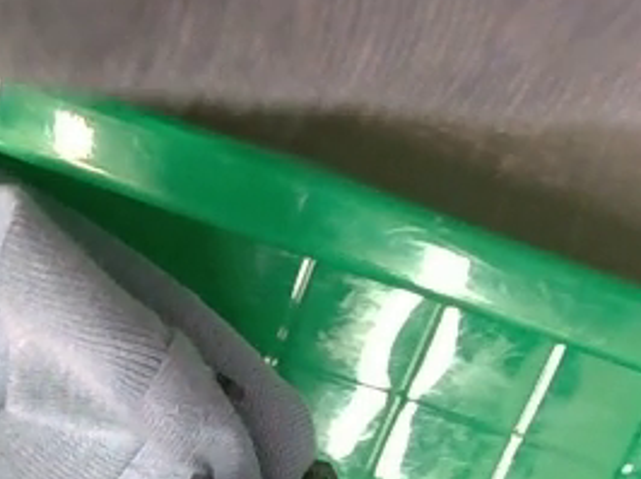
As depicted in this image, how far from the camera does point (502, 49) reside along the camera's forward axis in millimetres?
186

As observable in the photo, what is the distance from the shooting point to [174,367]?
14.3 cm

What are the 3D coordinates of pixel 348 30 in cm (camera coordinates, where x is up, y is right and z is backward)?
(3.8, 0.5, -17.8)

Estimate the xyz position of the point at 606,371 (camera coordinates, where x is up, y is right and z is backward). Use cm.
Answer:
(-2.9, 6.2, -20.3)

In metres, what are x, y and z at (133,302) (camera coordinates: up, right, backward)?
(-0.010, -0.030, -0.153)

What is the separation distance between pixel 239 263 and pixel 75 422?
0.153 feet

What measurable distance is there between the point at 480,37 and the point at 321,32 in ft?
0.101

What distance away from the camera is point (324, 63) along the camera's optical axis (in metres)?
0.180

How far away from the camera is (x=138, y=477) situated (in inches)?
6.35

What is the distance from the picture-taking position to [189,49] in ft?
0.563

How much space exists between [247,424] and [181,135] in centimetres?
4.3

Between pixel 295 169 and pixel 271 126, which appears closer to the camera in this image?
pixel 295 169

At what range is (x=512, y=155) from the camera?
0.641 ft

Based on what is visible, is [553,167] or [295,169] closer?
[295,169]

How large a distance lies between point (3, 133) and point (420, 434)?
112mm

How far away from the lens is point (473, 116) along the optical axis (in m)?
0.191

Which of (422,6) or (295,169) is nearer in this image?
(295,169)

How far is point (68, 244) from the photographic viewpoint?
160mm

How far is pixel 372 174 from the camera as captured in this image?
0.193m

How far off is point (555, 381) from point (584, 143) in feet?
0.166
